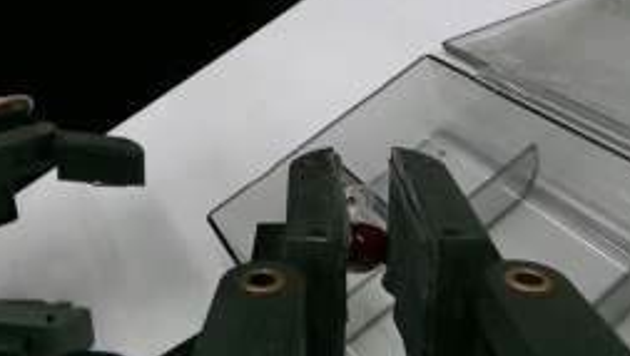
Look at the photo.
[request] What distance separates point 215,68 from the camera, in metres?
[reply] 0.390 m
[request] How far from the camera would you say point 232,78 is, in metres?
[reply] 0.373 m
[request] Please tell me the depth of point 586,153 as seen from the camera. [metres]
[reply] 0.186 m
